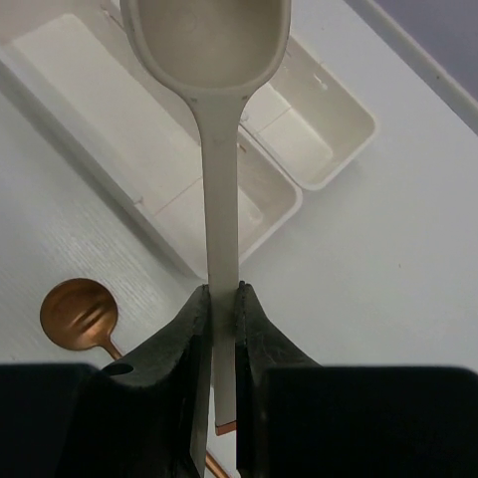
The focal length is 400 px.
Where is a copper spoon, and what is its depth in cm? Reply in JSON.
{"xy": [80, 311], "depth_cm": 26.1}
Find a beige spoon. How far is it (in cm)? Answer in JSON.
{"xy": [212, 50], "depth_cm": 11.0}
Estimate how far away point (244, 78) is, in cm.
11.0
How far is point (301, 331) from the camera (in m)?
0.313
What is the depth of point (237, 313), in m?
0.111
